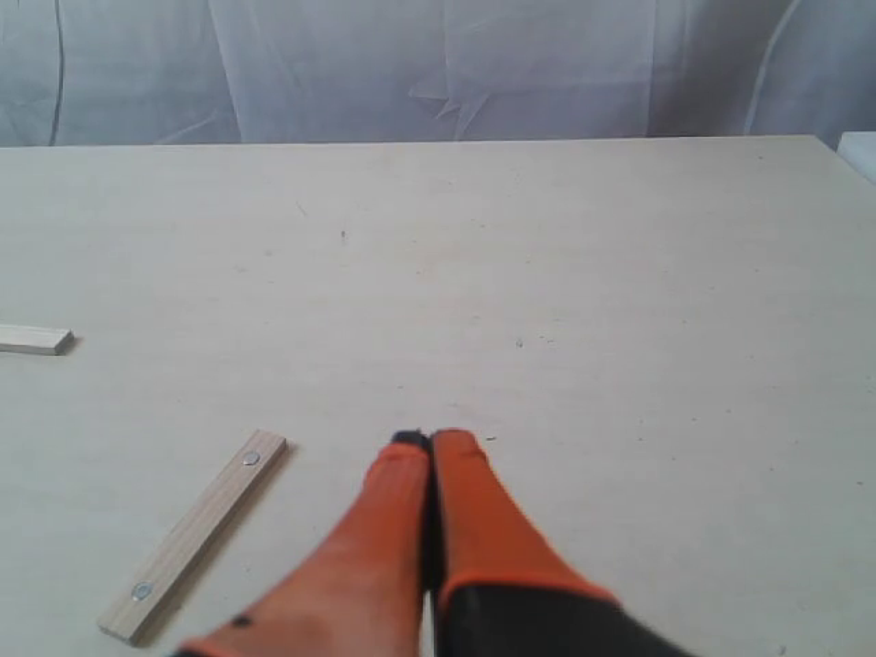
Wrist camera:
how much to move the arm left or right and up or down so it lines up with the two-holed stick
=> Adjust 4.2 inches to the left and 5.2 inches down.
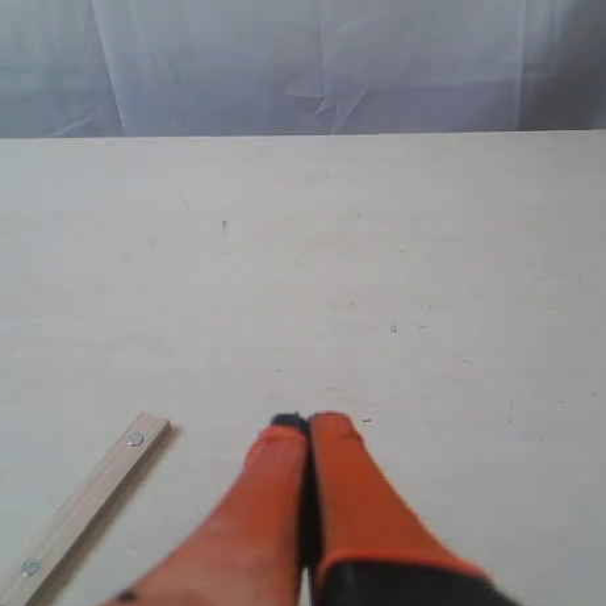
how much to move the arm left or right and up or down so it lines up with the two-holed stick
=> Adjust 4.2 inches to the left and 5.2 inches down.
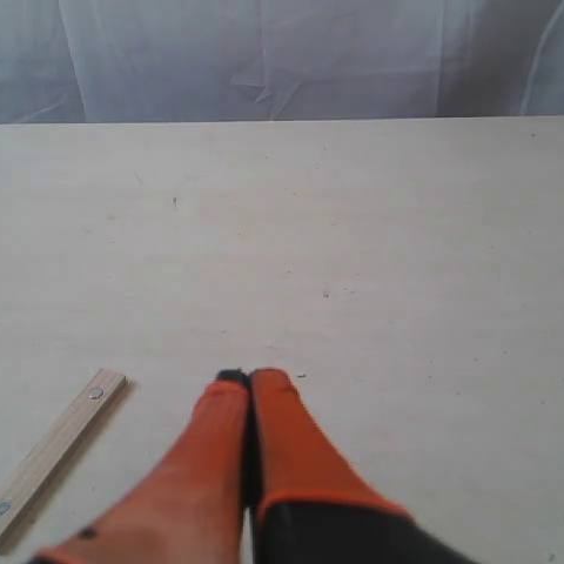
how much to move the arm left or right and up or down so it lines up with the two-holed stick
=> Adjust 4.1 inches to the left and 5.2 inches down.
